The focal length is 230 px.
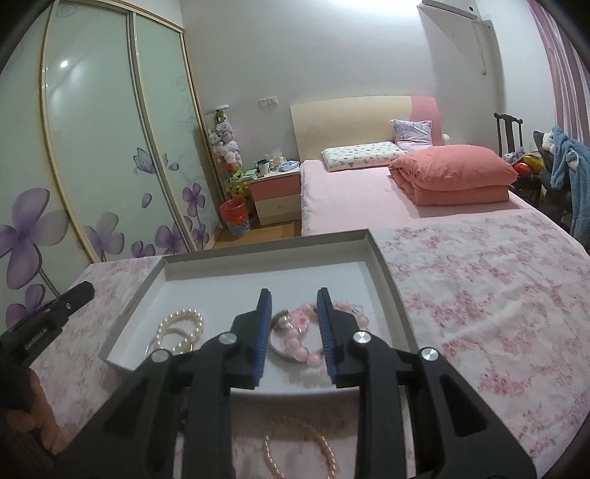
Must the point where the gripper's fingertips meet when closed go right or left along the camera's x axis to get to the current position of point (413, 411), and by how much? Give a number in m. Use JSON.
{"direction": "right", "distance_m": 0.039}

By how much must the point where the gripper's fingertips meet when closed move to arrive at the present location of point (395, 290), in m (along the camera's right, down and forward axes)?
(0.095, 0.011, 0.067)

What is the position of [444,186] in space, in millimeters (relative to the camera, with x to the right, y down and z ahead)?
(727, -261, 901)

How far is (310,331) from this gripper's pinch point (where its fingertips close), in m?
0.10

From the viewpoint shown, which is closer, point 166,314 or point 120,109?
point 166,314

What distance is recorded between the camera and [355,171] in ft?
5.25

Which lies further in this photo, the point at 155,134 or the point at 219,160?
the point at 219,160

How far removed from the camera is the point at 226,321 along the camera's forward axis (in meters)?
0.24

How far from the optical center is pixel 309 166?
1908mm

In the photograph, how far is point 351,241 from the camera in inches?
11.87

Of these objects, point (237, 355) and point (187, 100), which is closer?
point (237, 355)

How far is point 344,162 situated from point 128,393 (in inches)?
69.93

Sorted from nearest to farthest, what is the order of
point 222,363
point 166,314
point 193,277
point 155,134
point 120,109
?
point 222,363 < point 166,314 < point 193,277 < point 120,109 < point 155,134

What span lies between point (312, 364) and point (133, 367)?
21.3cm

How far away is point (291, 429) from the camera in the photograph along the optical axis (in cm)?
13.1

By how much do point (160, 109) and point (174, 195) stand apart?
2.318 ft

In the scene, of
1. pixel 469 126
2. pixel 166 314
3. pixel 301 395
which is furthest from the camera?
pixel 469 126

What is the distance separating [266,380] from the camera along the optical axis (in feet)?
0.57

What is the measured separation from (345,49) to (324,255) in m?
2.25

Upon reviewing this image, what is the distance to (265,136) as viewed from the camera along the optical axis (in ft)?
6.66

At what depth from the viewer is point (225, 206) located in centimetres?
205.0

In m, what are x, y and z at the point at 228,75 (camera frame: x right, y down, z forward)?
(-0.632, -1.599, 1.707)

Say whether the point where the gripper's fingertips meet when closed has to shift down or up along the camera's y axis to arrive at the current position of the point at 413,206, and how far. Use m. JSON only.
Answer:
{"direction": "up", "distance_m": 0.206}

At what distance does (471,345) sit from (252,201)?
2128 mm

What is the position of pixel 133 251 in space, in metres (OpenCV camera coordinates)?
(-0.917, 0.063, 1.062)

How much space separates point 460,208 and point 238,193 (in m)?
1.83

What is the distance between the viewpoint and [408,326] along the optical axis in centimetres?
15.9
